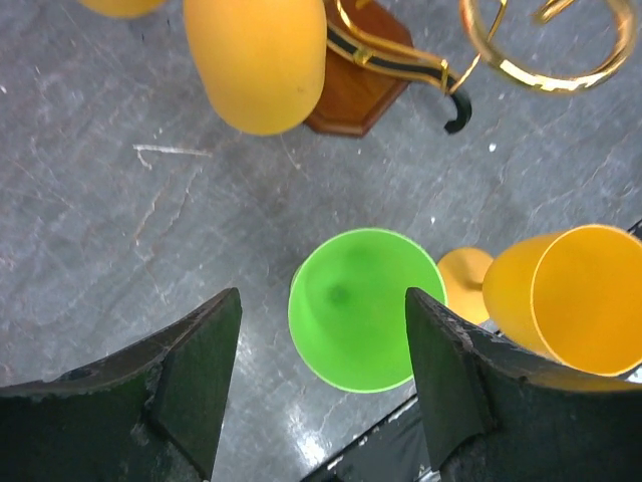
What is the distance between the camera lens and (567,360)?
24.1 cm

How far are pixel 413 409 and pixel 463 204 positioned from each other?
0.660 feet

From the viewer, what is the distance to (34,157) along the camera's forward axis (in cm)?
34.2

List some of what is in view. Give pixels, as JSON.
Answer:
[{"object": "upright green glass", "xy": [351, 305]}]

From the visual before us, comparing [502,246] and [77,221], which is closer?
[77,221]

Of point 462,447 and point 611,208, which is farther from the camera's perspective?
point 611,208

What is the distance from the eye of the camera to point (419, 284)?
0.226 meters

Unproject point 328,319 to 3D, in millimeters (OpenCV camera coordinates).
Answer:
(1, 60, 298)

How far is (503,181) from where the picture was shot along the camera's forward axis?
1.283 ft

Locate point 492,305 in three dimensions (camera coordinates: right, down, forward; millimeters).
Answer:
(109, 43, 257)

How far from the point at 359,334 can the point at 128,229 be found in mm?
225

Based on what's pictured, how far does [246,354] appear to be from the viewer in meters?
0.351

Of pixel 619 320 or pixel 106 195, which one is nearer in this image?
pixel 619 320

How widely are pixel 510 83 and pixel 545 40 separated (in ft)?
0.213

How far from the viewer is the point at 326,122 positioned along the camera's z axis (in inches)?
14.22

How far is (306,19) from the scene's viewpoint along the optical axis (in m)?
0.187

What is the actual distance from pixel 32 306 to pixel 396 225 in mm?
331

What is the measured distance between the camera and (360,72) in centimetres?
36.6
